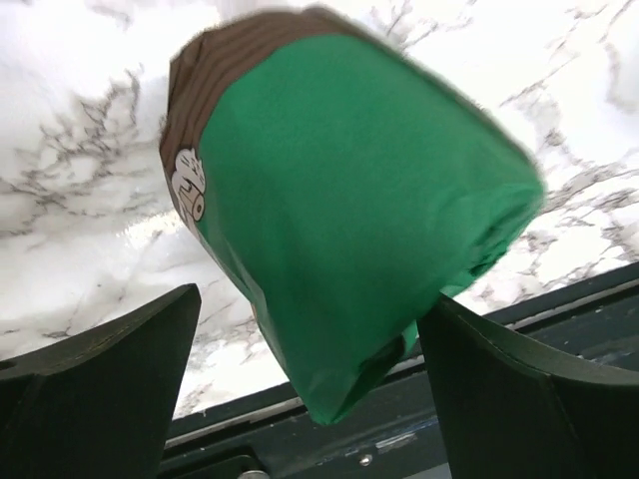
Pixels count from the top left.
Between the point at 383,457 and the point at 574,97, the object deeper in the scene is the point at 383,457.
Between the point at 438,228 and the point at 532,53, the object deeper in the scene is the point at 532,53.
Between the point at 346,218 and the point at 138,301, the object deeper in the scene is the point at 138,301.
